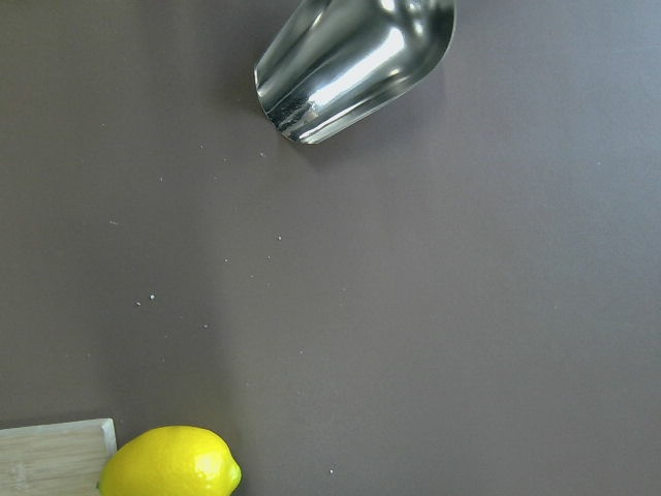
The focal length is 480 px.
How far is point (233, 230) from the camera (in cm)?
35.5
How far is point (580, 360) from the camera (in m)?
0.373
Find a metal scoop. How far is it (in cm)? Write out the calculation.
Pixel: (343, 57)
Opposite edges: (254, 71), (429, 71)
Apparent span = 429 − 254 = 175 px
Physical span ≈ 12.1 cm
Distance from the camera = focal length × physical span ÷ apparent span = 480 × 12.1 ÷ 175 = 33.2 cm
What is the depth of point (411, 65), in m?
0.330
